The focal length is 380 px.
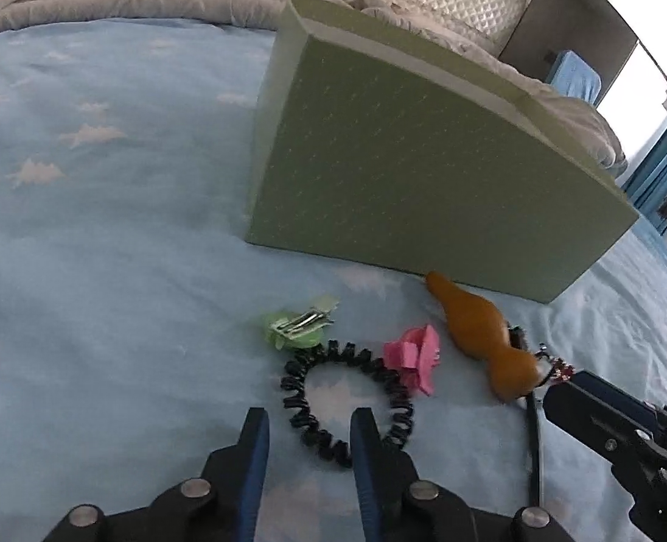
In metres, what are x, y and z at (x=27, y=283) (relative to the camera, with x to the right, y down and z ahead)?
(-0.129, 0.000, 0.120)

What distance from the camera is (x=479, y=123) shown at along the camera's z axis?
0.464ft

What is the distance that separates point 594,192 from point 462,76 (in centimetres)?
16.7

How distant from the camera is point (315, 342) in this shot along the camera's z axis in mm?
143

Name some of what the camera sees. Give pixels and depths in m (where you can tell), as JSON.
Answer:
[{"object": "grey duvet", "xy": [142, 2]}, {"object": "orange gourd", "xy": [485, 343], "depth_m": 0.173}, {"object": "black coil tie", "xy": [345, 400]}, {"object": "green clip", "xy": [296, 326], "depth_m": 0.144}, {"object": "pink clip", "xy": [412, 358], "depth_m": 0.147}, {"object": "green box", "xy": [429, 166], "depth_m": 0.158}]

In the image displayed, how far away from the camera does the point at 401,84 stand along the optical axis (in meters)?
0.128

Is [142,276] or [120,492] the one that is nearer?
[120,492]

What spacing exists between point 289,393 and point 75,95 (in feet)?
0.972

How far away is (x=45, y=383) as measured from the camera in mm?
98

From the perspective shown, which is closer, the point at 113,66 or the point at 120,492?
the point at 120,492

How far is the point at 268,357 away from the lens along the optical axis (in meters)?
0.141

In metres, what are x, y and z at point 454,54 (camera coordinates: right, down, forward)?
(0.102, -0.183, 0.264)

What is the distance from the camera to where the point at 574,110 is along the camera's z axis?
83.7 cm

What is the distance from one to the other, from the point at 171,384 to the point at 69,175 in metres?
0.145

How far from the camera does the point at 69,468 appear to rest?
0.274 feet

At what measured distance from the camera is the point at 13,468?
0.073m

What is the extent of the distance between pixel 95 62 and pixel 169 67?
86 millimetres

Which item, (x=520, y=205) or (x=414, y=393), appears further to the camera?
(x=520, y=205)
